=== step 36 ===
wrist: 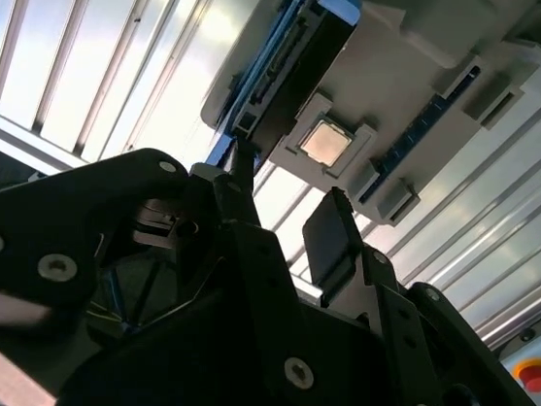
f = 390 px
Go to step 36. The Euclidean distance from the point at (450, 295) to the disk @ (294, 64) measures 37.1 centimetres.
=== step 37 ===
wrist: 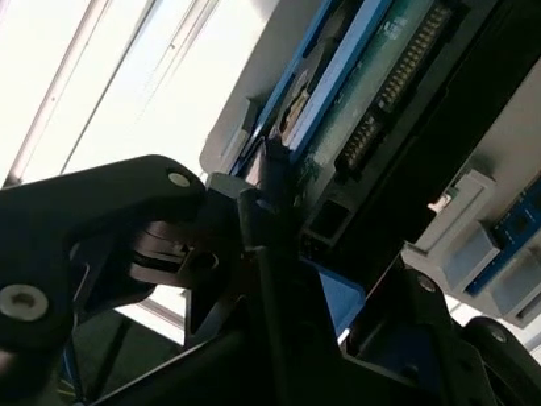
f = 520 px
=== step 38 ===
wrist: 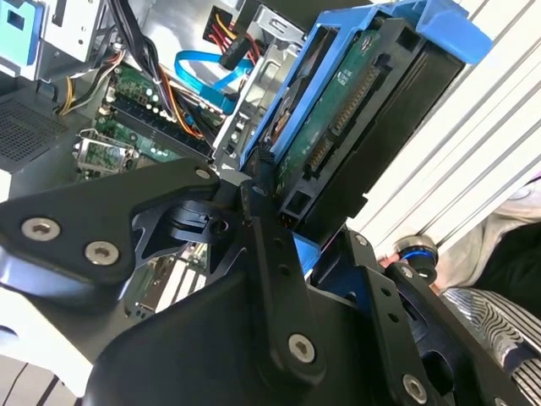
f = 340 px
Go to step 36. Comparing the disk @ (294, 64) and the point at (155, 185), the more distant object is the disk @ (294, 64).
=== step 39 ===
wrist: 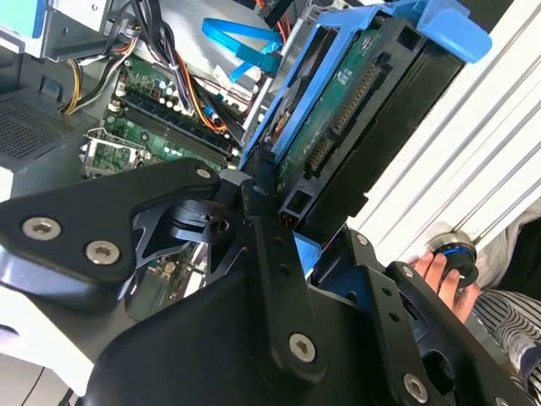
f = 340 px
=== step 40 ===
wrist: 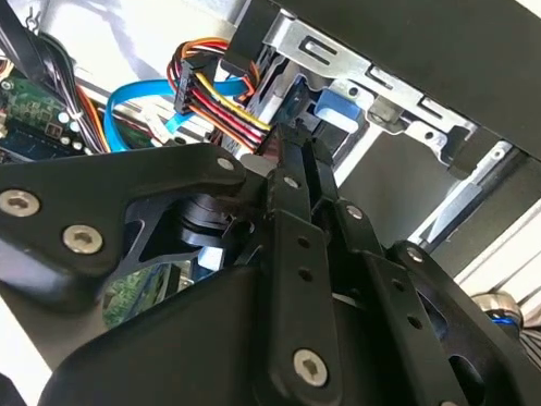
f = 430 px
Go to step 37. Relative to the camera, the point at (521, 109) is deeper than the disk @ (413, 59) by 14.0 centimetres.
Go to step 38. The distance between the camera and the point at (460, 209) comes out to 48.1 centimetres.
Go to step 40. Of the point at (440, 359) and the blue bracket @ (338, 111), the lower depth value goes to the point at (440, 359).
